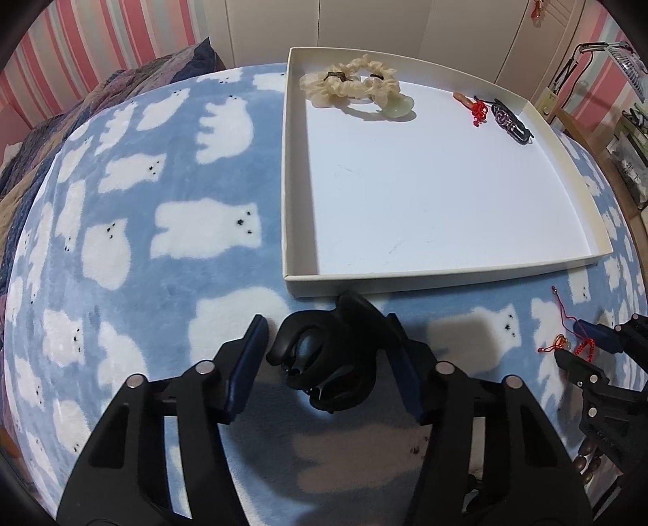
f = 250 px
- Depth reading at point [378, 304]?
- 13.1 centimetres
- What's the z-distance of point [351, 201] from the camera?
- 15.3 centimetres
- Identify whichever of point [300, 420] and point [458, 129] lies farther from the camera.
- Point [458, 129]
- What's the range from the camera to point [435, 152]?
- 17.8 centimetres
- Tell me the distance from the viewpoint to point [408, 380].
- 7.5 centimetres
